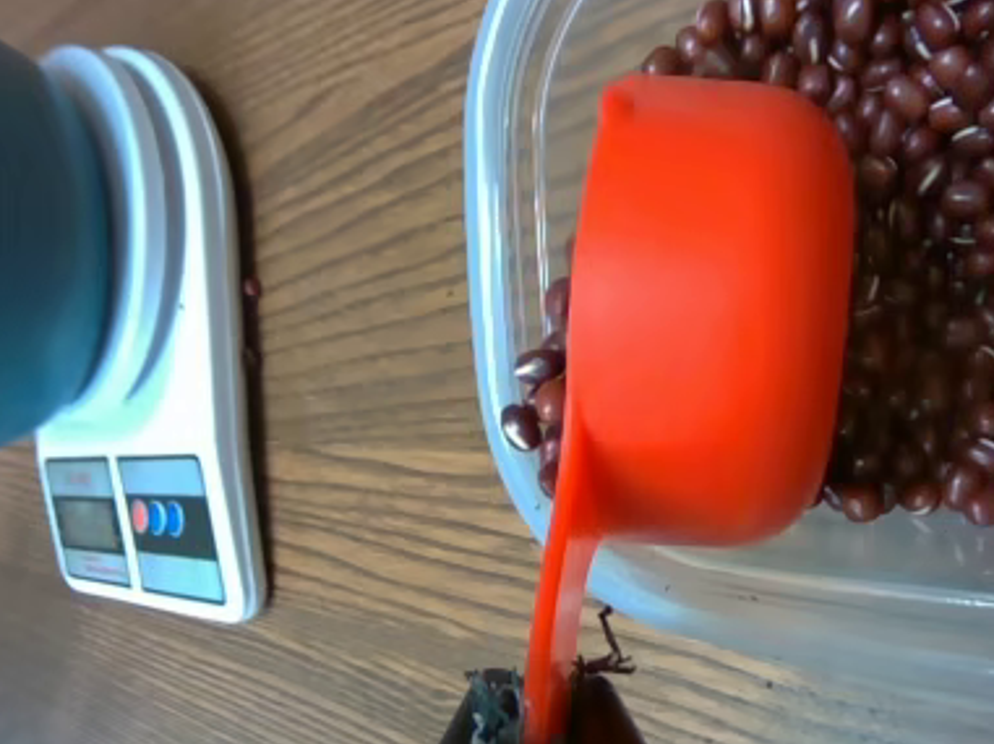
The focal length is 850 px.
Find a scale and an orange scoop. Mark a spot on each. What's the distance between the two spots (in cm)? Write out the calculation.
Scale: pixel (144, 463), depth: about 32.1 cm
Orange scoop: pixel (708, 330), depth: about 9.3 cm
Offset in the image plane: about 17.8 cm
Depth offset = 32.1 - 9.3 = 22.8 cm
Straight-line distance = sqrt(offset in the image plane^2 + depth offset^2) = sqrt(17.8^2 + 22.8^2) = 28.9 cm
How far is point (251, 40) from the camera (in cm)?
30.5
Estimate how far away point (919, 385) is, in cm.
13.8
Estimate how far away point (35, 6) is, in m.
0.428
